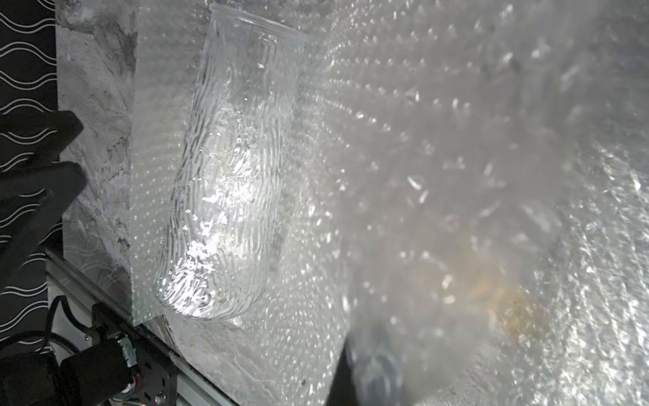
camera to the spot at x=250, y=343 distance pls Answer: I'd say 35.5 cm.
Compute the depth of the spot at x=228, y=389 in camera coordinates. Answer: Maybe 39.6 cm.
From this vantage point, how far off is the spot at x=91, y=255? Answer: Roughly 57.7 cm from the viewpoint.
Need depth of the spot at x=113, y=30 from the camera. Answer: Close to 44.6 cm.
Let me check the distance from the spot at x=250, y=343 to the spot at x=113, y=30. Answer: About 38.3 cm, straight-line.
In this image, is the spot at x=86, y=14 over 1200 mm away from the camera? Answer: no
